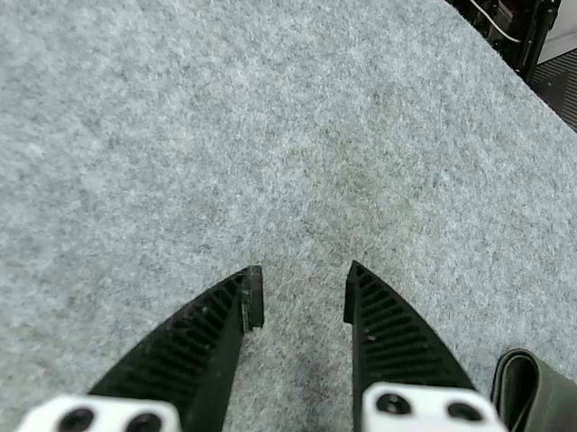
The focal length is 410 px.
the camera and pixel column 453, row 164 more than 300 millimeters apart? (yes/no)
no
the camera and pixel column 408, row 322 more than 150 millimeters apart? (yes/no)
no
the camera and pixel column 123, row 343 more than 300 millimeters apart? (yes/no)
no
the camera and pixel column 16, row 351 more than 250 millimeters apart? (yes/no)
no
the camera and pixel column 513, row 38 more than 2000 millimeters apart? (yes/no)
no
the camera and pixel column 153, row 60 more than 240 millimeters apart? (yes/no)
no
